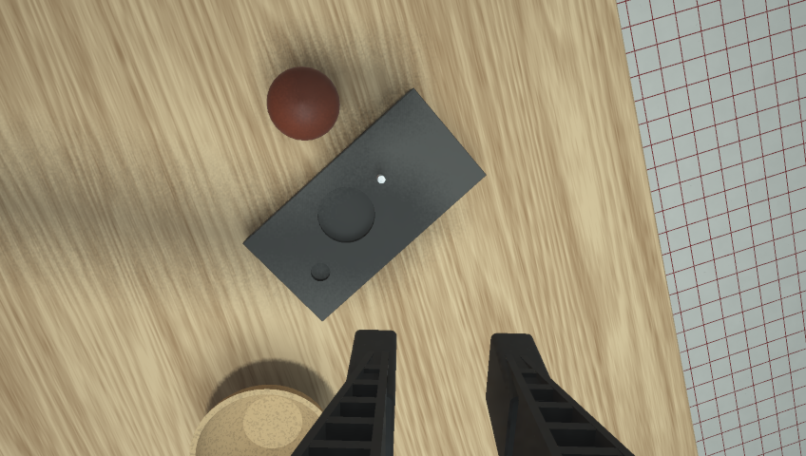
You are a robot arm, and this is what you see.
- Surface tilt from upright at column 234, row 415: 39°
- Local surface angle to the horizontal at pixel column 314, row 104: 20°
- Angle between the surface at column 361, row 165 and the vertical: 90°
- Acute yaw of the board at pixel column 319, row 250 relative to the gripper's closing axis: 43°
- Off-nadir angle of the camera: 13°
